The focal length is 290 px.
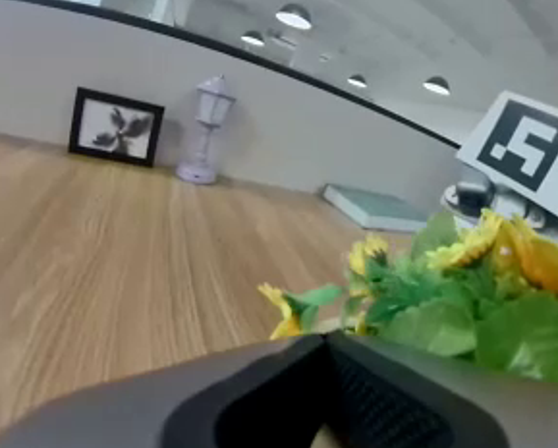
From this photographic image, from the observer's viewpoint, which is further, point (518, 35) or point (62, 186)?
point (518, 35)

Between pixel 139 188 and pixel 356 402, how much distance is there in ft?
1.372

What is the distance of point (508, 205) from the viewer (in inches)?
6.47

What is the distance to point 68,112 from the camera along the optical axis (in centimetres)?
44.2

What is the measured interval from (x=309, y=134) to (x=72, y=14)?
0.510 meters

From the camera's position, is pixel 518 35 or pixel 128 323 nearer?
pixel 128 323

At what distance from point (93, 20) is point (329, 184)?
1.918 feet

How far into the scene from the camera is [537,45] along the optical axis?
10.146 ft

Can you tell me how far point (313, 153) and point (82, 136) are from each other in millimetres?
459

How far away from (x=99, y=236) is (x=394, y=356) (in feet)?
0.959

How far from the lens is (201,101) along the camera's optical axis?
0.460 metres

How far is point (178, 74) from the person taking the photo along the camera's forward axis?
1.559 feet

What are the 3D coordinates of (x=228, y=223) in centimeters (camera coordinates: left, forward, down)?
(7.0, 40.6, -0.1)

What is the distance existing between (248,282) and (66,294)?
0.159 meters

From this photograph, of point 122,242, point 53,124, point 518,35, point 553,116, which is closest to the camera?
point 553,116

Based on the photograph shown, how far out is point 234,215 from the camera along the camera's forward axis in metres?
0.434

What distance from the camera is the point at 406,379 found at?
7.4 cm

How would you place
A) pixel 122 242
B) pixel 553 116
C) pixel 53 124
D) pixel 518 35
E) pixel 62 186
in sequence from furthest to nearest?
pixel 518 35 > pixel 53 124 > pixel 62 186 > pixel 122 242 > pixel 553 116

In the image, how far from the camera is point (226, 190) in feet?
1.720

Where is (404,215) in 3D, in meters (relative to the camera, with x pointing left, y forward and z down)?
(-0.285, 0.623, -0.017)

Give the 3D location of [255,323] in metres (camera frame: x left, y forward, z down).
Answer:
(0.020, 0.239, 0.083)

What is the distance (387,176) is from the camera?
740 millimetres
